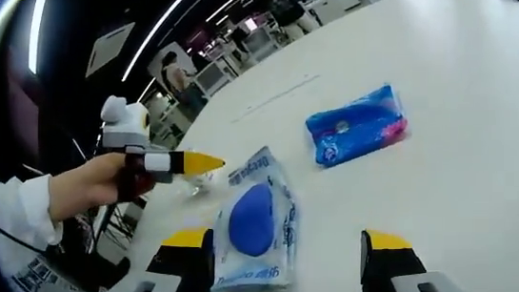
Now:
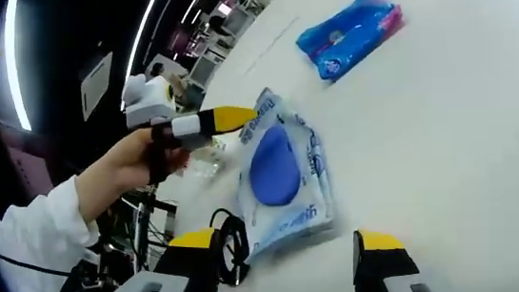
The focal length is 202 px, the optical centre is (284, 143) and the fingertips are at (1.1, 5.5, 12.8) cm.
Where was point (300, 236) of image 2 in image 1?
[260, 288]
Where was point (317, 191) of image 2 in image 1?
[283, 257]
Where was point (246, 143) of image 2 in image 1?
[232, 185]
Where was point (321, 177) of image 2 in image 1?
[290, 248]
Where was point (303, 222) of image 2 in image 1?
[265, 277]
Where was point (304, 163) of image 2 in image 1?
[279, 229]
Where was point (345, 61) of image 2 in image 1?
[342, 153]
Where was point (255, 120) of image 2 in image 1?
[247, 170]
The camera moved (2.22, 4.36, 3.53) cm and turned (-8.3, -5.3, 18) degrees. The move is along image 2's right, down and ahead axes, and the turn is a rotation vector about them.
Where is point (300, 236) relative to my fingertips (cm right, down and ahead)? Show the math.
Same point in image 1: (260, 288)
Lens distortion: too large to triangulate
Estimated depth ~ 15.2 cm
Right of the camera ~ 1.3 cm
Down from the camera ~ 7.6 cm
From the fingertips = (right, down, depth) - fingertips = (1.3, 7.6, 15.2) - (1.1, 5.5, 12.8) = (0.2, 2.1, 2.4) cm
If I closed now, would that point be between the fingertips? no
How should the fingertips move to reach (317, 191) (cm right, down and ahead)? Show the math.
Same point in image 1: (283, 257)
Lens distortion: too large to triangulate
Estimated depth ~ 16.6 cm
Right of the camera = (x - centre x) * depth / focal length = (317 - 284) * 16.6 / 202 = 2.7 cm
Down from the camera = (y - centre y) * depth / focal length = (191 - 143) * 16.6 / 202 = 3.9 cm
From the fingertips = (right, down, depth) - fingertips = (2.7, 3.9, 16.6) - (1.1, 5.5, 12.8) = (1.6, -1.6, 3.8) cm
If I closed now, would that point be between the fingertips? no
